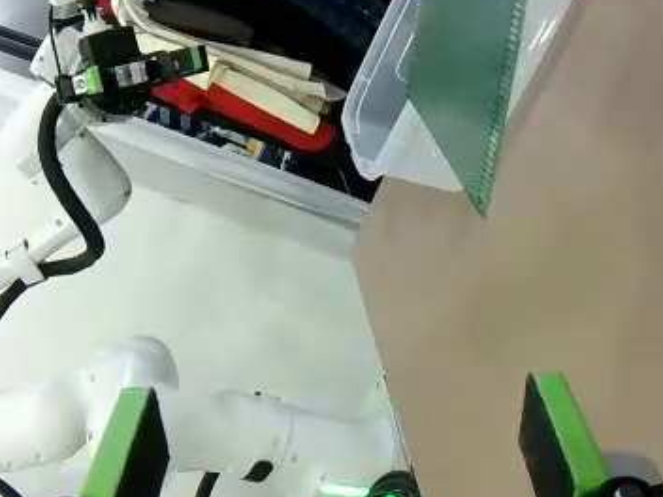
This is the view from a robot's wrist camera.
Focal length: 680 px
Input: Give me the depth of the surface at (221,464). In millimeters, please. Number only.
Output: 821
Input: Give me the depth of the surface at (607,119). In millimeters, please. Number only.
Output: 463
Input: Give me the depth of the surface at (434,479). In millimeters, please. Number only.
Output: 526
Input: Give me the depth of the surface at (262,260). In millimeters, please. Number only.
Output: 1914
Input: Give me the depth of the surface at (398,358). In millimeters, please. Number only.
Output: 668
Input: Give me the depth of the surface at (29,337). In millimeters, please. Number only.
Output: 1935
